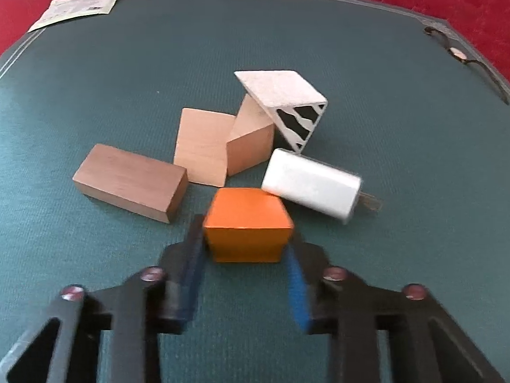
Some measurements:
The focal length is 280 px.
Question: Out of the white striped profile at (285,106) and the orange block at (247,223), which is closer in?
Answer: In the depth comparison of the white striped profile at (285,106) and the orange block at (247,223), the closer one is the orange block.

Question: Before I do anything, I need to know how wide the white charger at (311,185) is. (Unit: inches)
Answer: To grasp the white charger at (311,185), the gripper must open about 0.8in.

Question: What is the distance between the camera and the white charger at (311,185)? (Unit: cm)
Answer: Relative to the camera, the white charger at (311,185) sits at a depth of 11.8cm.

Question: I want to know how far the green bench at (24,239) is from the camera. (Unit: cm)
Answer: Relative to the camera, the green bench at (24,239) sits at a depth of 11.3cm.

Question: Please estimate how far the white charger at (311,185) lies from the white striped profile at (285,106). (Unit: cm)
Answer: The distance separating the white charger at (311,185) and the white striped profile at (285,106) is roughly 3.7cm.

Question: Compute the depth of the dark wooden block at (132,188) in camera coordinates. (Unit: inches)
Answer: The dark wooden block at (132,188) appears at a camera distance of 5.0in.

